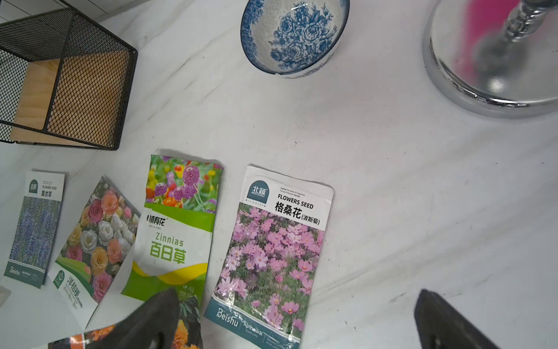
the shelf at column 43, row 73 camera depth: 493 mm
viewer distance to point column 106, row 301: 389 mm
more distant: the rose packet at column 98, row 240 or the lavender packet at column 37, row 228: the lavender packet
measured distance the rose packet at column 98, row 240 to the shelf at column 43, row 73: 320 mm
far object point column 41, row 266 vs point column 552, row 298: point column 41, row 266
which nearer point column 510, row 304 vs point column 282, row 167: point column 510, row 304
